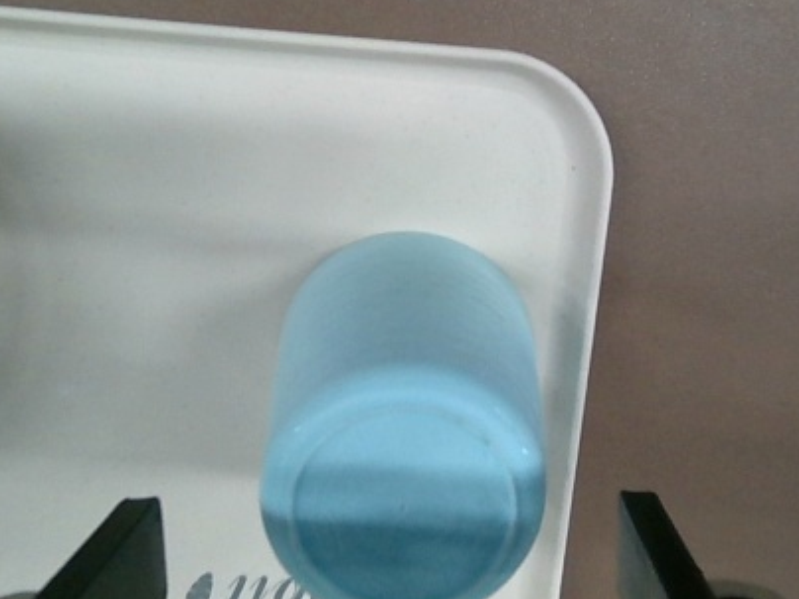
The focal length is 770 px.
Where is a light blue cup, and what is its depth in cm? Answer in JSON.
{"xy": [404, 479], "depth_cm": 13.3}
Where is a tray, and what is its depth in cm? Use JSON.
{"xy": [105, 196], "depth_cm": 21.5}
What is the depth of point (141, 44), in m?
0.21
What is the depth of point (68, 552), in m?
0.23
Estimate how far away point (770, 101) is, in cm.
22.1
